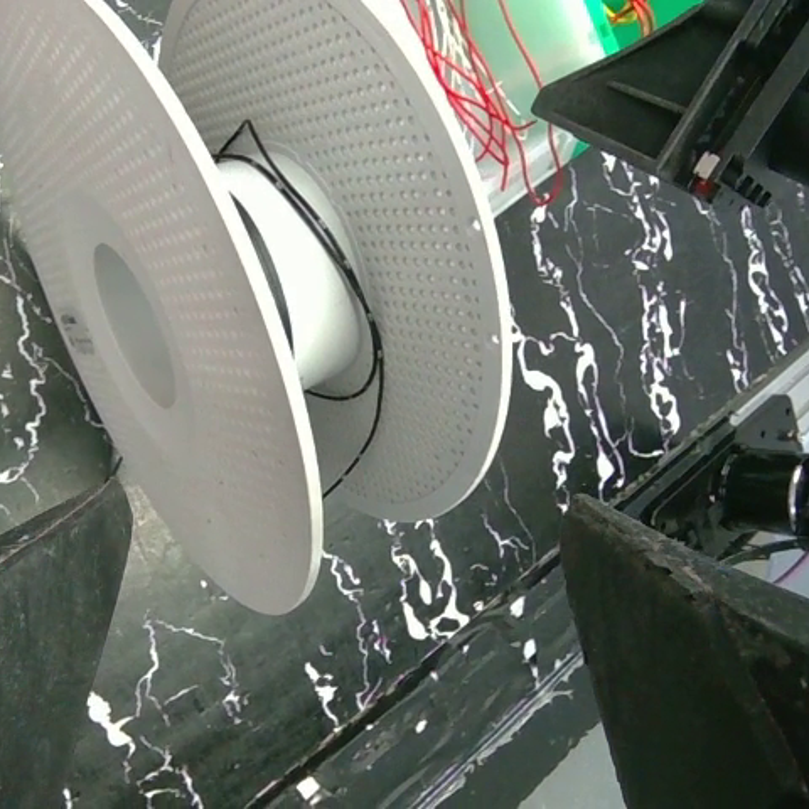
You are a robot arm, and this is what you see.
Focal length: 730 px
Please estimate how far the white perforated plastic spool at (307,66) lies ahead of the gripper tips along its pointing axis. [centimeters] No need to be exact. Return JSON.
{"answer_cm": 12}

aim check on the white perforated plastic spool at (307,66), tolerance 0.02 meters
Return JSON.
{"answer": false}

